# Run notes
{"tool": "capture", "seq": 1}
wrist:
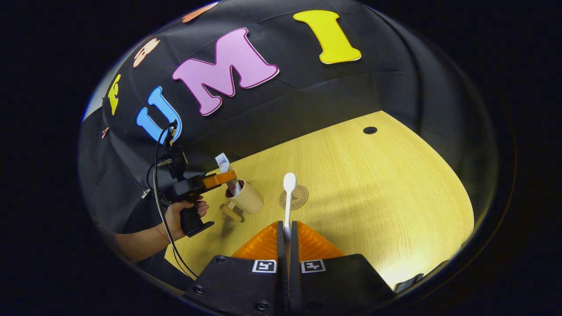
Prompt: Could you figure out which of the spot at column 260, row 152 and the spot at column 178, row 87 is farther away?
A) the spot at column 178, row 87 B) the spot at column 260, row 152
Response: B

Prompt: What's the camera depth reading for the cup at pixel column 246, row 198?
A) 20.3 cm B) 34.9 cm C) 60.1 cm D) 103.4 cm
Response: B

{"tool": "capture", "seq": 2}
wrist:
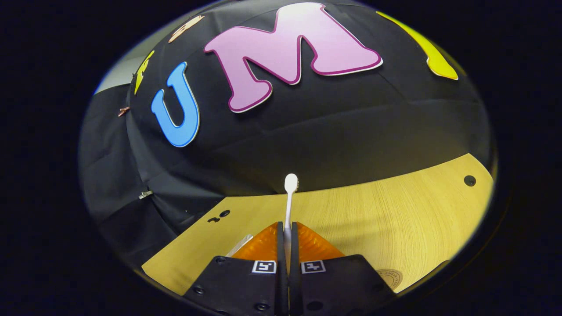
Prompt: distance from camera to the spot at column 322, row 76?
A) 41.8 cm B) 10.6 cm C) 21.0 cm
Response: C

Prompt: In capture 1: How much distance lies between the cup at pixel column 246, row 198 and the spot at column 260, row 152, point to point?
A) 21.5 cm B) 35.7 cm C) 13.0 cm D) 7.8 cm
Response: B

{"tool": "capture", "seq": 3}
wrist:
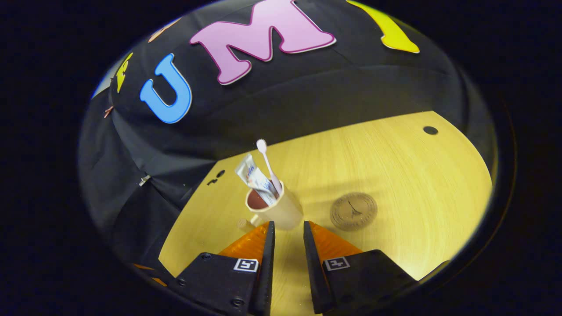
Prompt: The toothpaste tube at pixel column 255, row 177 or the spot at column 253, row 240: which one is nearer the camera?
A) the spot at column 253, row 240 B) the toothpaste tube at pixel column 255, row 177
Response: A

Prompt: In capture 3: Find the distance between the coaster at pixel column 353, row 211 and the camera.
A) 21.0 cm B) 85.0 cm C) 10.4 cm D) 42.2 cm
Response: A

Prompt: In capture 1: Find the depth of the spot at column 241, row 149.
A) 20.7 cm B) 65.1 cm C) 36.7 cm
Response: B

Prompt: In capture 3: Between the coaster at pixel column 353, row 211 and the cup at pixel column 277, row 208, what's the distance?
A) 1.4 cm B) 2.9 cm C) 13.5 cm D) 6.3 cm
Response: C

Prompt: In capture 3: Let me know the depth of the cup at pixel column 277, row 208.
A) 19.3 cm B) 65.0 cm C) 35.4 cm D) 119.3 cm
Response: A

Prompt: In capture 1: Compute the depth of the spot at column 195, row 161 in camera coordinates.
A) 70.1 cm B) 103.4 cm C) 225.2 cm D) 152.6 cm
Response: A

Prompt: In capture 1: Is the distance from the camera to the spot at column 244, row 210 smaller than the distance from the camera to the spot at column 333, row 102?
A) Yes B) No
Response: A

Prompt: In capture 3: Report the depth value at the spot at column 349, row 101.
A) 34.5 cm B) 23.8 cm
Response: A

